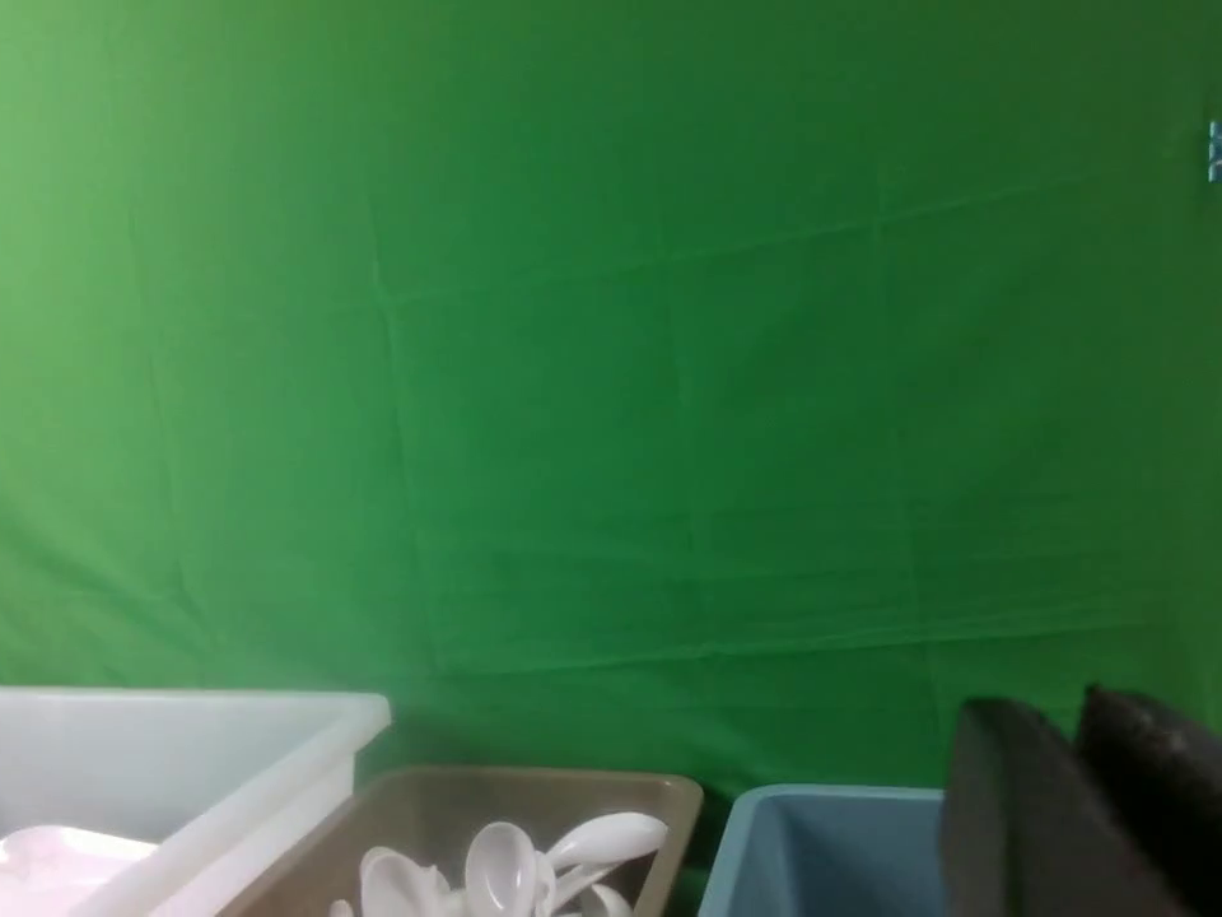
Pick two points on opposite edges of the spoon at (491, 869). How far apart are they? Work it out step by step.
Physical size ~ 4.2 cm
Endpoints: (465, 869), (539, 869)
Size in the image = 539 - 465 = 74 px
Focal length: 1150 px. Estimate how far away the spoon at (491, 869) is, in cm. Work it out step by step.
Depth = focal length * physical size / size in the image = 1150 * 4.2 / 74 = 65.3 cm
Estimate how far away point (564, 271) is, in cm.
72.9
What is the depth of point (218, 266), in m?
0.80
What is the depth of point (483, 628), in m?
0.77
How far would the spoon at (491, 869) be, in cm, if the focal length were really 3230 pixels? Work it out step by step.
Depth = focal length * physical size / size in the image = 3230 * 4.2 / 74 = 183.3 cm
